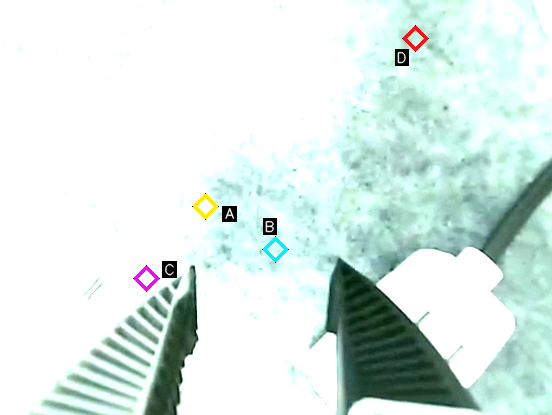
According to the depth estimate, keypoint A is 138 mm from the camera.
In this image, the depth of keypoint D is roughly 136 mm.
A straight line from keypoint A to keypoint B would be 23 mm long.
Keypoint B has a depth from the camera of 141 mm.
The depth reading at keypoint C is 140 mm.
